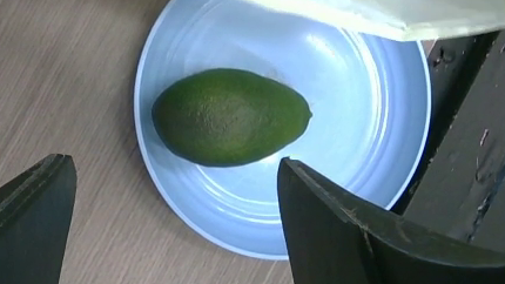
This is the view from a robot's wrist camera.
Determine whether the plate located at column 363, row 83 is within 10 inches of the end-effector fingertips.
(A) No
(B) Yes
(B) Yes

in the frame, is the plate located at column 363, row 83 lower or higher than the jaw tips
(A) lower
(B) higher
(B) higher

